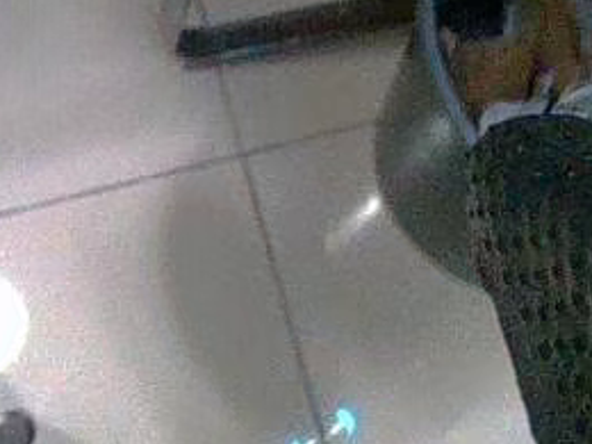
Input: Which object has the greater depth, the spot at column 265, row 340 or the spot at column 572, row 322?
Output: The spot at column 265, row 340.
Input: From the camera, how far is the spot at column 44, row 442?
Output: Approx. 63.6 centimetres.
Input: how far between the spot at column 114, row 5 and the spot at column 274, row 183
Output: Approx. 18.4 centimetres.
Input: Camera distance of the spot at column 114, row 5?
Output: Approx. 69.1 centimetres.
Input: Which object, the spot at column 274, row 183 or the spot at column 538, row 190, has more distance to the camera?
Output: The spot at column 274, row 183.
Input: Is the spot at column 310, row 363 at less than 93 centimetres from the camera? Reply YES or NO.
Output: YES.
